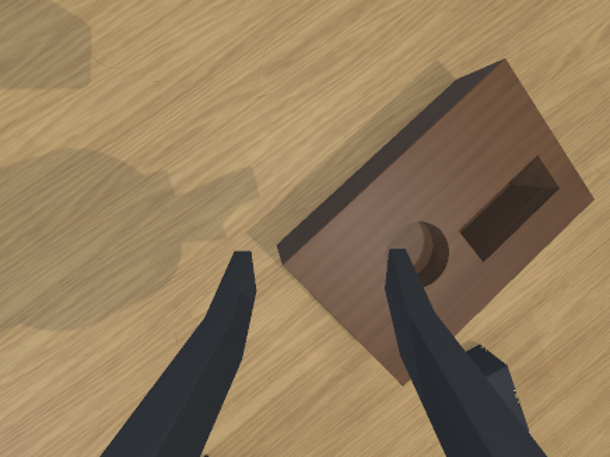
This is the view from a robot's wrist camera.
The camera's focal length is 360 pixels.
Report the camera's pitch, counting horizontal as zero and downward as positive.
78°.

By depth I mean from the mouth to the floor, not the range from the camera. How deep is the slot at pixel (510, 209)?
4.4 cm.

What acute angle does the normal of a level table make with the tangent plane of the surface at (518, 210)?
0°.

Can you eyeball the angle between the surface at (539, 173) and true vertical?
0°.

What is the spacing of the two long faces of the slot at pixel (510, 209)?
2.7 cm.

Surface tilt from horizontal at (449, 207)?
0°.

